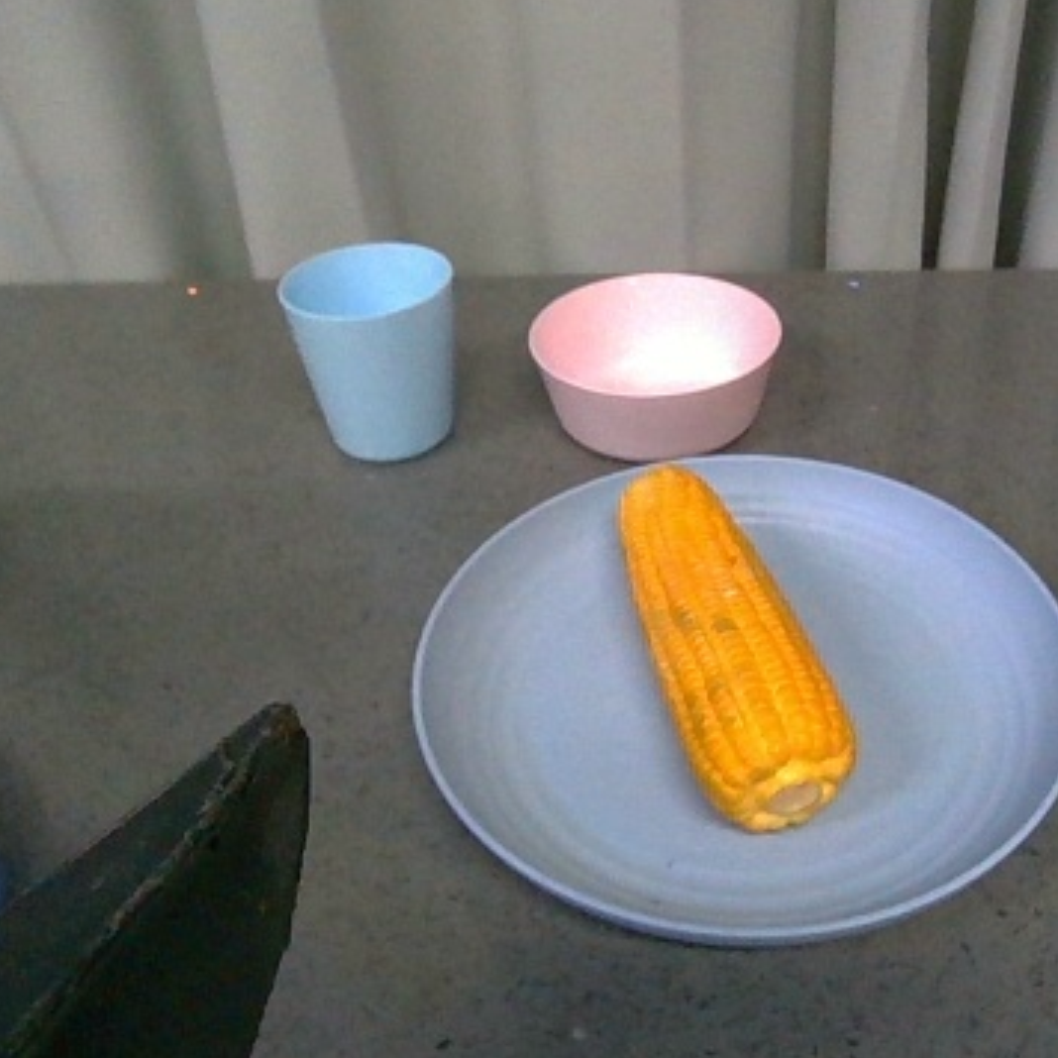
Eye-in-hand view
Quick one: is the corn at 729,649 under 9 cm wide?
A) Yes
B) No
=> A
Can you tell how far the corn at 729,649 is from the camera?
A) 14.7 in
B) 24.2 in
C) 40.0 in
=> A
